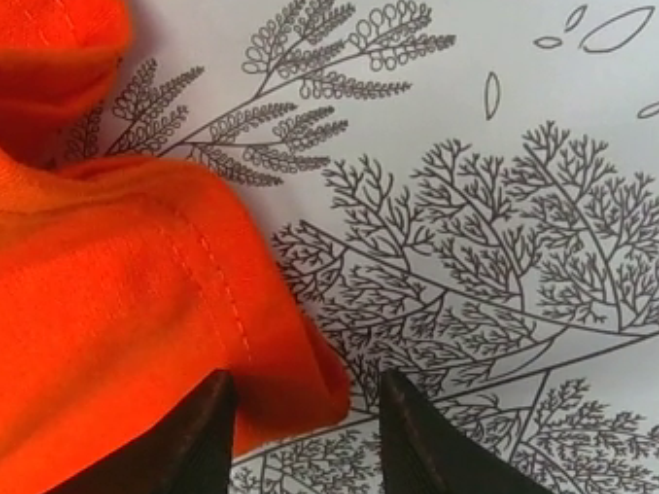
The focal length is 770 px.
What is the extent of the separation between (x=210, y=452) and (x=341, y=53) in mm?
67

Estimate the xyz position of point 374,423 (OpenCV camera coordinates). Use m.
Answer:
(0.009, 0.036, 0.155)

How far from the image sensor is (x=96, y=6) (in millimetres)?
123

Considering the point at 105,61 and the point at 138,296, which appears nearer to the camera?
the point at 105,61

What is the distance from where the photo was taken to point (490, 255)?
0.14 meters

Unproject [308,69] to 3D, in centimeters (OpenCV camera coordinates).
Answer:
(-0.4, -2.9, 12.8)

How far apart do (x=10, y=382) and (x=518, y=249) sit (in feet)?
0.33

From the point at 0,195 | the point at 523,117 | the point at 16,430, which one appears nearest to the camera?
the point at 0,195

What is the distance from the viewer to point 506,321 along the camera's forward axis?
0.14 meters

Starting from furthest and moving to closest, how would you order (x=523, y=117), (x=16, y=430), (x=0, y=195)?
(x=16, y=430) → (x=523, y=117) → (x=0, y=195)

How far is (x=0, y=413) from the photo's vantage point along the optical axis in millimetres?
151

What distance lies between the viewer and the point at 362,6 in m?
0.12

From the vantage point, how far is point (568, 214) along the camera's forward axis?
0.13 metres

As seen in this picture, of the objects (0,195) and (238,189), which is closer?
(0,195)

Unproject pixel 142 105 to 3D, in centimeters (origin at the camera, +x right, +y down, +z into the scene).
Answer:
(-3.3, -2.4, 13.4)

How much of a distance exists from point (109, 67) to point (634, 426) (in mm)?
116

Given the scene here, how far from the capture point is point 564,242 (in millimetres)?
135

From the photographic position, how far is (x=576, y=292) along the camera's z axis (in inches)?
5.44

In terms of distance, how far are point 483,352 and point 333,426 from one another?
3.5 centimetres

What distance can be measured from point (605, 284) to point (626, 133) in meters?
0.03

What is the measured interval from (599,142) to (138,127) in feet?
0.26

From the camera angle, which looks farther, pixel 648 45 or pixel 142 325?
pixel 142 325

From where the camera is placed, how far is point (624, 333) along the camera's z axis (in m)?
0.14
